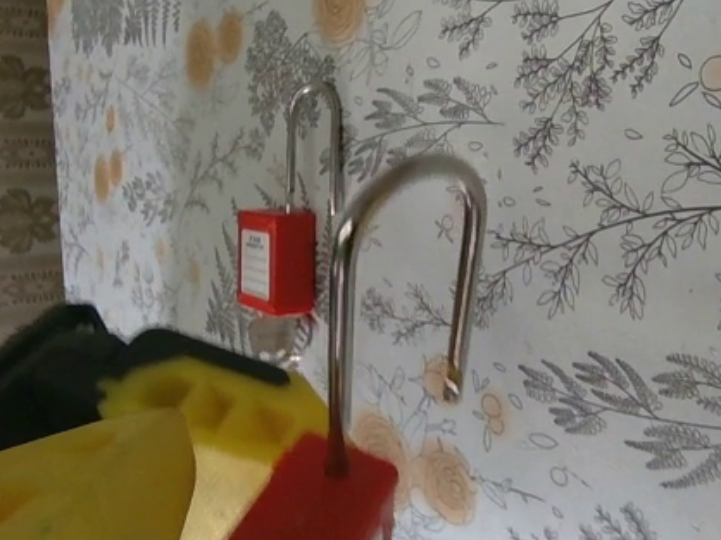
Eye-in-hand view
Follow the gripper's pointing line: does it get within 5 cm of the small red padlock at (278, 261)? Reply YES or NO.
NO
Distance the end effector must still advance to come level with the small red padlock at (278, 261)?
18.3 cm
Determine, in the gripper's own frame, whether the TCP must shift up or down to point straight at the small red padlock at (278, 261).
down
